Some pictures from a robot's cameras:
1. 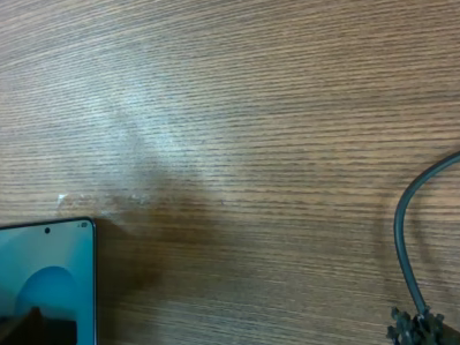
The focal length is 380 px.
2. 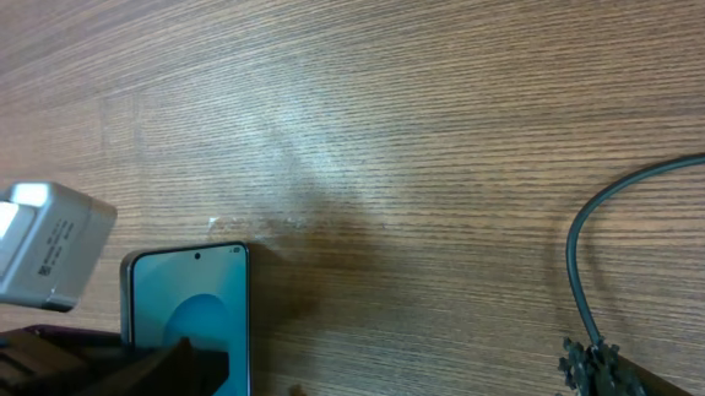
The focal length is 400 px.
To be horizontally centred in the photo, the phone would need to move right.
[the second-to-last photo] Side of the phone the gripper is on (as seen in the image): right
